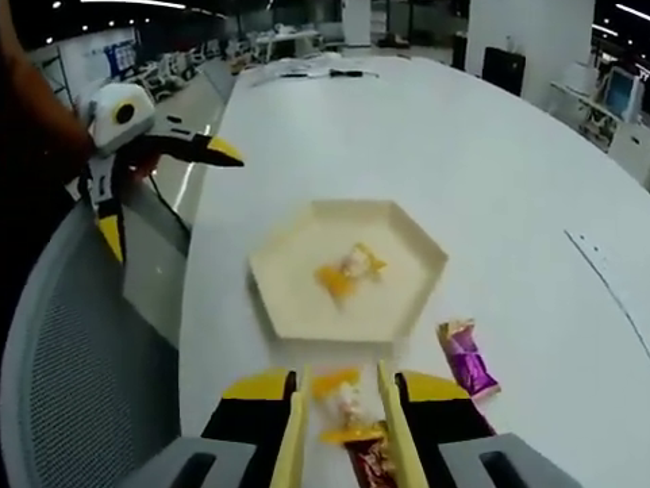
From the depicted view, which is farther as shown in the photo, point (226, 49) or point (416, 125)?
point (226, 49)

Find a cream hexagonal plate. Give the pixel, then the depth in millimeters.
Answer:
[414,249], 331 millimeters

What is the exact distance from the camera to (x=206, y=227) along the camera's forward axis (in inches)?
16.20

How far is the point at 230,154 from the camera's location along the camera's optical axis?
30.2cm

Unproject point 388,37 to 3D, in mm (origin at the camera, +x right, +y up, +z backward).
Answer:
(1172, 4138, -4507)

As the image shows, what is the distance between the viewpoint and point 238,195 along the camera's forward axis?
46.4 centimetres

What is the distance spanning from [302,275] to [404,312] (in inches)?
4.85

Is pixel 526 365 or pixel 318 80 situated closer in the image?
pixel 526 365

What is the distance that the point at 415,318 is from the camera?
251mm

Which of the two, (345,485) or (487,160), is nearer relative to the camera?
(345,485)

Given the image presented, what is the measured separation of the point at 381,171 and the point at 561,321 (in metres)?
0.372

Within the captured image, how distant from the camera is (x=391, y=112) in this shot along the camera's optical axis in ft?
2.284

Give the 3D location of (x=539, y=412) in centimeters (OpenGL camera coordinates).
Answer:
(20.5, -16.5, -18.2)

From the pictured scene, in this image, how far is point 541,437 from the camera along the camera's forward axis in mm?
163

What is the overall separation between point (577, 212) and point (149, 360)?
707 mm

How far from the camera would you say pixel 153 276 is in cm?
33.4

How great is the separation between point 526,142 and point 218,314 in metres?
0.782

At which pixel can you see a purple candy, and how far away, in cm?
(468, 357), 22.5 cm

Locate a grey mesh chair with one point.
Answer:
[83, 362]

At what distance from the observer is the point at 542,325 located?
24.8 centimetres
